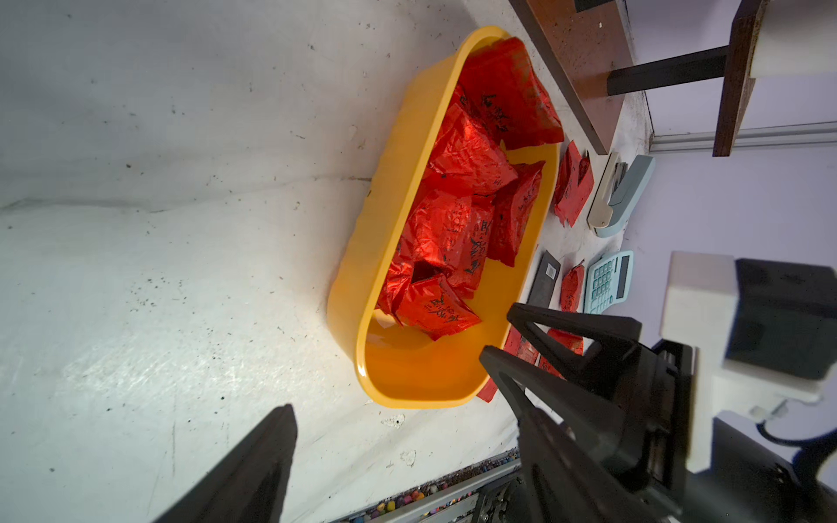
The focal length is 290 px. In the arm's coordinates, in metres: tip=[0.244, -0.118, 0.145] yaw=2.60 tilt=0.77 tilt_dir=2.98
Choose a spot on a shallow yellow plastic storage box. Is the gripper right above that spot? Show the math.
Shallow yellow plastic storage box: pixel (414, 373)
Spot straight below the gripper: (274, 307)
Gap right in the image ~ 0.094 m
Gap up in the image ~ -0.068 m
Image right, in the arm's axes = (cos(yaw), sin(yaw)) = (cos(2.60), sin(2.60)) = (-0.857, 0.516)
Image up, in the arm's axes = (-sin(yaw), cos(yaw)) = (-0.516, -0.857)
Move = gap right * image right + gap up * image up = 0.094 * (-0.857, 0.516) + (-0.068) * (-0.516, -0.857) = (-0.045, 0.107) m
Target = tip + move = (0.244, -0.118) + (-0.045, 0.107) = (0.199, -0.011) m
Length of the move = sqrt((-0.045)**2 + 0.107**2) = 0.116 m
Lined up (within 0.02 m)? 0.116 >= 0.02, so no
